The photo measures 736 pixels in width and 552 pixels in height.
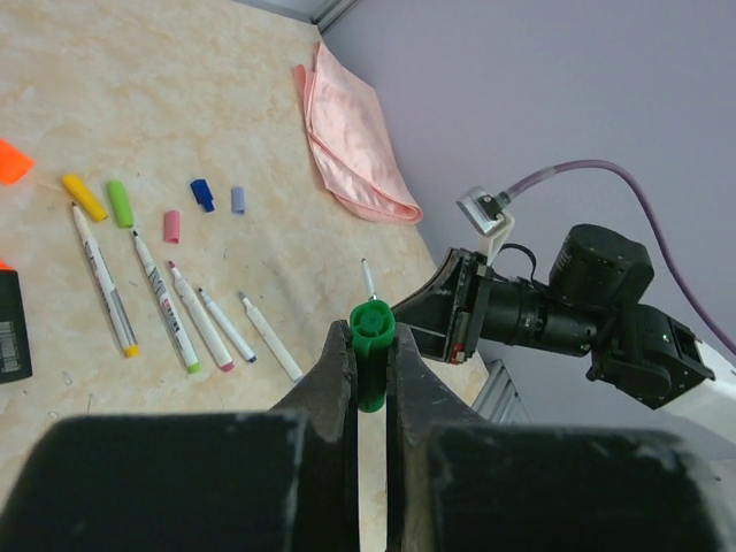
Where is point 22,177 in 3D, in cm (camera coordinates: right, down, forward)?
(-26.8, -7.6, 33.9)

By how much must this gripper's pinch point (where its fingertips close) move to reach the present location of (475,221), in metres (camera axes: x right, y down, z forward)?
(0.087, -0.067, 0.241)

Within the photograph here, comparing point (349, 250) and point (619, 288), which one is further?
point (349, 250)

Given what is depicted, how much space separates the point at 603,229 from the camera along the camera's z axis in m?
0.379

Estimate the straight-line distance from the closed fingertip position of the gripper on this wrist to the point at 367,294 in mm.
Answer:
475

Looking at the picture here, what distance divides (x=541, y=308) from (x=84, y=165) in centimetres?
41.2

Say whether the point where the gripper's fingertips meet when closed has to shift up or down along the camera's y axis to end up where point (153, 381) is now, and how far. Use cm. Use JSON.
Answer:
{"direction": "down", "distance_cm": 6.5}

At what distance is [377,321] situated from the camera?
123mm

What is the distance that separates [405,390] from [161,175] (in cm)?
42.5

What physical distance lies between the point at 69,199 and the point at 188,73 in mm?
231

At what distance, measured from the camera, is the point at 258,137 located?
565 mm

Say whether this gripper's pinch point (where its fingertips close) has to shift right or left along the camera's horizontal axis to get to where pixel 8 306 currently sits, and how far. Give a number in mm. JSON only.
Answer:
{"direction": "left", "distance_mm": 241}

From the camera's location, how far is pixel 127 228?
1.271 feet

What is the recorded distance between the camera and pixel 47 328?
317 millimetres

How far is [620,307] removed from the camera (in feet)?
1.237

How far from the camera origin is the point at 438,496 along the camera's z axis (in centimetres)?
3.1

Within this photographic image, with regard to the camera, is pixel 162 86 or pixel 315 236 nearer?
pixel 162 86

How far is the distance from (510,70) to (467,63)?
0.241 ft

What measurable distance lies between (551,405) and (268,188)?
2.161 feet

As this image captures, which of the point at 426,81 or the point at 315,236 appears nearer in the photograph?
the point at 315,236

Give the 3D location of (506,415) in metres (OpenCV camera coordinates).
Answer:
(0.239, 0.250, 0.807)

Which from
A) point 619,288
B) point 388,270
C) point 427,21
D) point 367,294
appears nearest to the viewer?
point 619,288

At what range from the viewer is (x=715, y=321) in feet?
2.230

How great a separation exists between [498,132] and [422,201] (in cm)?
18.5

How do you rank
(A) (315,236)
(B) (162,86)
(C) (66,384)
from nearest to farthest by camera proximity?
(C) (66,384), (B) (162,86), (A) (315,236)

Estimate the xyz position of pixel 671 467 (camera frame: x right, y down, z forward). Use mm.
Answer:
(22, 14, 32)

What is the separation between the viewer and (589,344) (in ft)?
1.282
